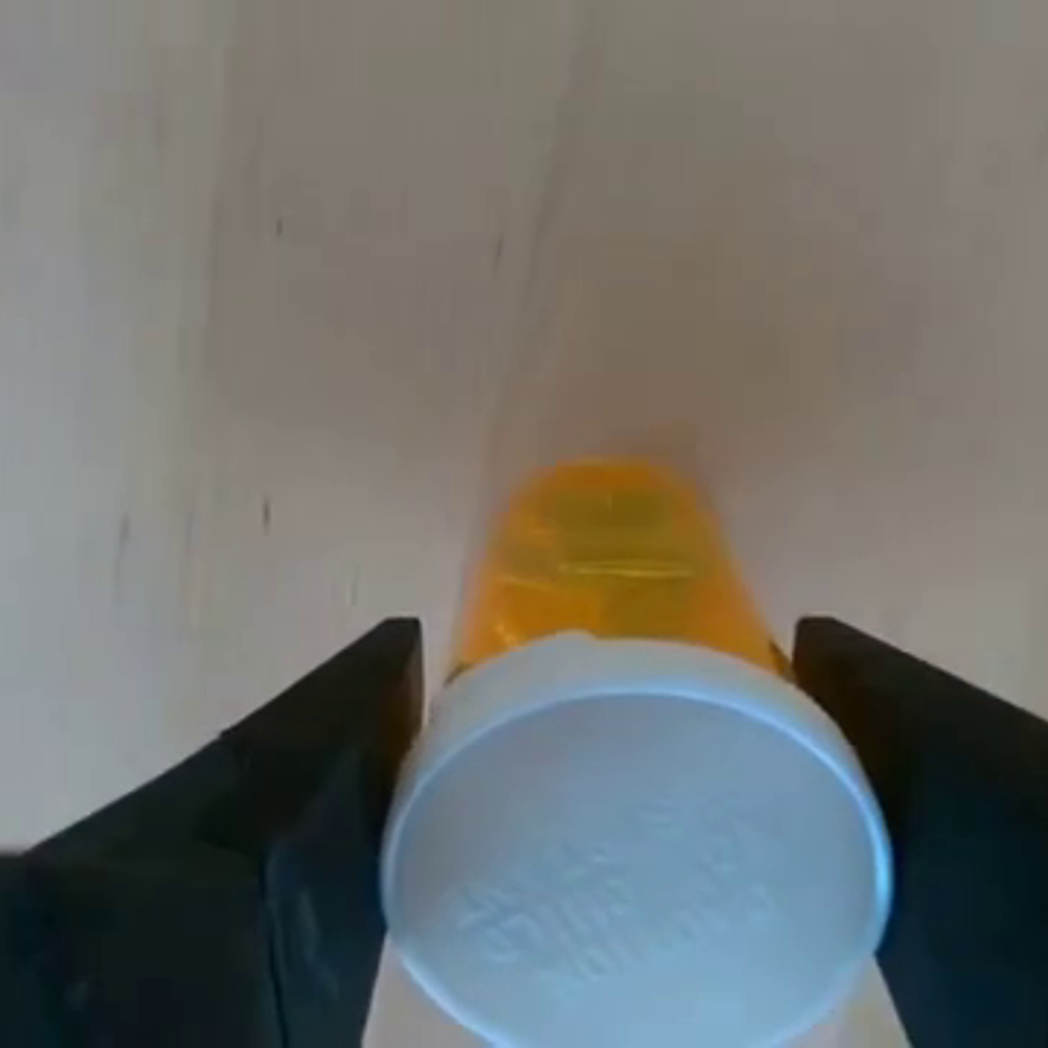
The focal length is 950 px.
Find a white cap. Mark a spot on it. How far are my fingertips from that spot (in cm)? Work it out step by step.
Where the fingertips would meet: pixel (593, 682), depth ≈ 10.9 cm
White cap: pixel (636, 860), depth ≈ 7.7 cm
Ahead = object depth - fingertip depth = 7.7 - 10.9 = -3.2 cm
Right of the fingertips ≈ 0.0 cm
Down from the fingertips ≈ 0.9 cm
Straight-line distance = √(ahead² + right² + down²) = √((-3.2)² + 0.0² + 0.9²) = 3.3 cm
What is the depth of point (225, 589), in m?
0.161
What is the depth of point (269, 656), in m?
0.165
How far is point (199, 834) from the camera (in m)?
0.063
